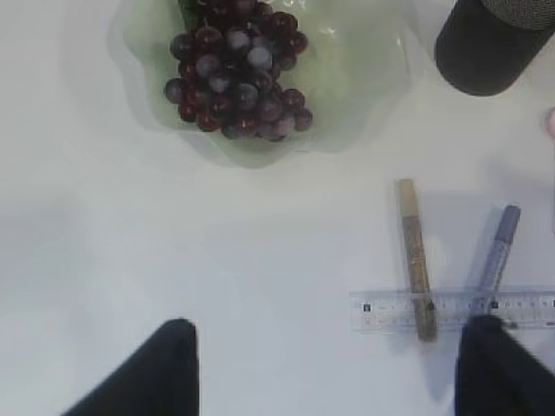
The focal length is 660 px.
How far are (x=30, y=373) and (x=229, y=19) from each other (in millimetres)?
293

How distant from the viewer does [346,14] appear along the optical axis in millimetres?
562

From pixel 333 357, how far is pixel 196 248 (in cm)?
13.2

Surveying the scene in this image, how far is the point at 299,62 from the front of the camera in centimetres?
56.7

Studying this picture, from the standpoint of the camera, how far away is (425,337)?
494 millimetres

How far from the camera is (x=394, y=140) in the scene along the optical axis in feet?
1.805

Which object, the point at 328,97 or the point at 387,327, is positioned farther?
the point at 328,97

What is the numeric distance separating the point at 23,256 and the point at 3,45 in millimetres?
180

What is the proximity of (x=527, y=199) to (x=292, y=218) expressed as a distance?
0.646 ft

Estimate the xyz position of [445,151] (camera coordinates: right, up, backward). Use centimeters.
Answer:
(14.1, 4.8, -55.0)

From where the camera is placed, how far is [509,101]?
569mm

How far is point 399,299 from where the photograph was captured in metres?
0.501

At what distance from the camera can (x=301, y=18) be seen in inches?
22.75

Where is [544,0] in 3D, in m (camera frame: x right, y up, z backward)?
(0.207, 0.160, -0.500)

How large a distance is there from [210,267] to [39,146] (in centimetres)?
16.4

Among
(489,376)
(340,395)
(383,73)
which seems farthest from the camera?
(383,73)

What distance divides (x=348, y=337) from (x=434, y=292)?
2.97 inches

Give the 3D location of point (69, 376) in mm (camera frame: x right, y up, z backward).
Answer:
(-144, -117, -476)

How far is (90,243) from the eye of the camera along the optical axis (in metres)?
0.506

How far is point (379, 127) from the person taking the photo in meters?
0.553

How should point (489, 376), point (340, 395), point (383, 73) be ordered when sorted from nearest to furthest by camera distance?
point (489, 376)
point (340, 395)
point (383, 73)

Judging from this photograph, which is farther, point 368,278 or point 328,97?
point 328,97

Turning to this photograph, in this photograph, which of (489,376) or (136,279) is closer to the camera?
(489,376)
